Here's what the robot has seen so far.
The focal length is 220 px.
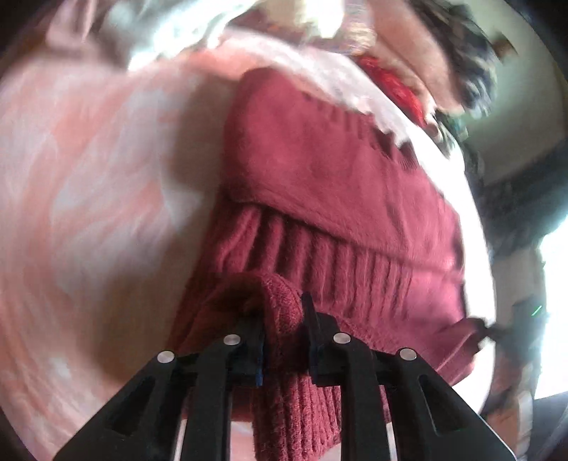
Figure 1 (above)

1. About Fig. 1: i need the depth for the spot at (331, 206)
16.8 centimeters
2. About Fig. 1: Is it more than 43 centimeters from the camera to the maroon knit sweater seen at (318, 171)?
no
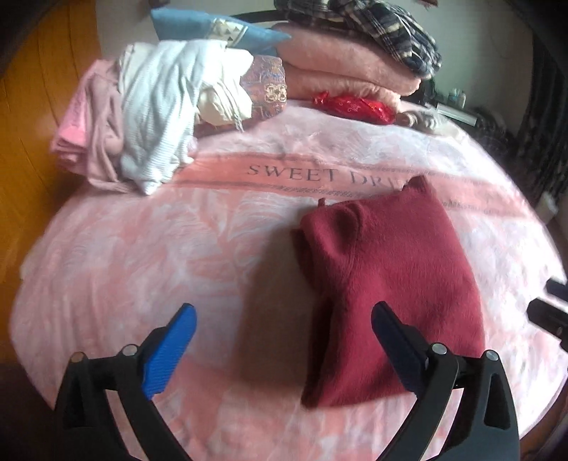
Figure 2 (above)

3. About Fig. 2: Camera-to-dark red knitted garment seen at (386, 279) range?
22.1 centimeters
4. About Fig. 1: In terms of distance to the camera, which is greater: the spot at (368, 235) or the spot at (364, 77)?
the spot at (364, 77)
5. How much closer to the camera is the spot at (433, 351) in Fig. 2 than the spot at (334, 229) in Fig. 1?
10.1 centimeters
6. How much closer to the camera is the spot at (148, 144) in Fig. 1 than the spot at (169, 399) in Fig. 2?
4.0 centimeters
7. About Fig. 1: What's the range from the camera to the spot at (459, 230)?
33.5 centimeters
